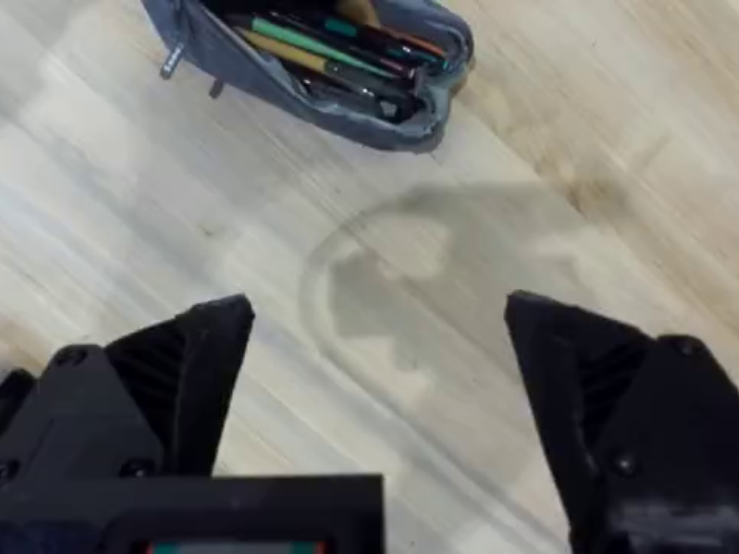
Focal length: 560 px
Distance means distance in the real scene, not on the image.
How far are the point at (564, 171) and the point at (80, 71) from each other?
=> The distance is about 38.9 cm.
Let me know whether the point at (564, 171) is farther from the camera than 20 cm. Write 1 for yes and 0 for no.
=> 1
Estimate depth: the point at (735, 239).
=> Roughly 44.4 cm.
